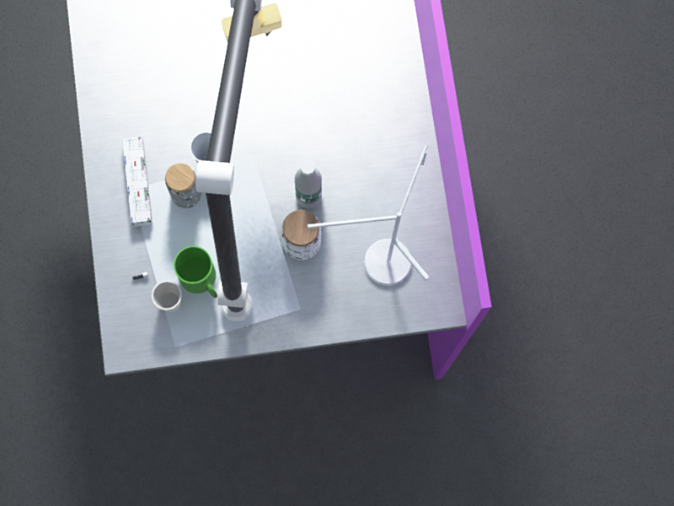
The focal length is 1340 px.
Depth estimate for the mug located at (x=195, y=270), please. [m] Answer in a sentence. I'd say 3.00 metres.
Would the cup located at (x=167, y=296) be more than 5 metres from the camera in this shot? (Y/N) N
Measure how far the mug located at (x=195, y=270) and the jar located at (x=182, y=185) are from each other. [m] Tell me briefly. Approximately 0.21 metres.
depth of the spot at pixel (x=188, y=276)
[m] Tell me briefly. 3.00 metres or so.
